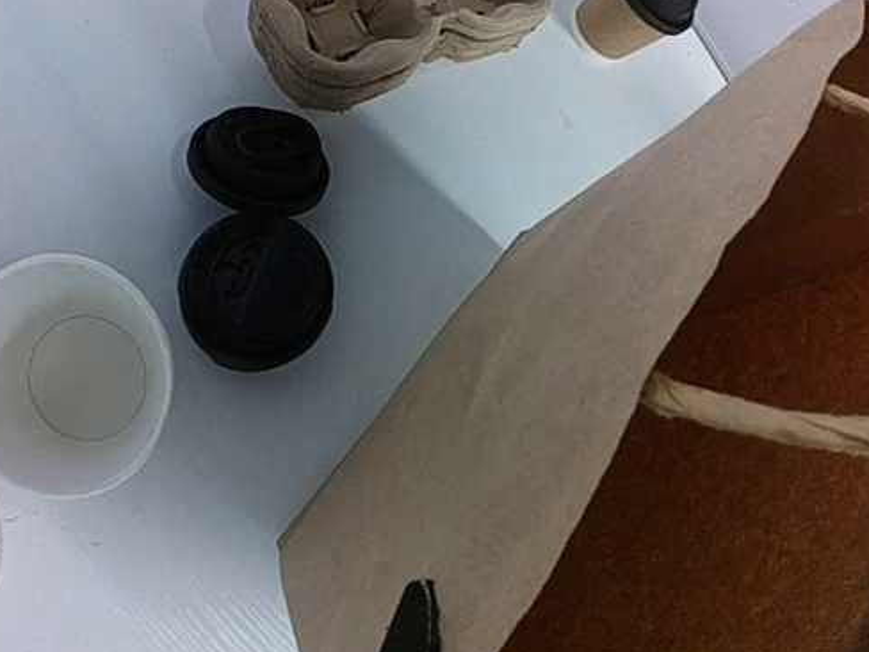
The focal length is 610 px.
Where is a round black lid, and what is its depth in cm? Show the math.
Pixel: (255, 278)
Opposite edges: (255, 218), (255, 371)
Size in pixels = 371 − 218 = 153 px
True size ≈ 8.6 cm
Distance from the camera = focal length × true size / size in pixels = 610 × 8.6 / 153 = 34.3 cm
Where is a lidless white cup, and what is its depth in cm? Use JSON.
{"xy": [61, 380], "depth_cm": 25.9}
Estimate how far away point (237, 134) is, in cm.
33.5
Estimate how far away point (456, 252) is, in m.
0.430
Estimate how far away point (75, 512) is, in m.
0.291
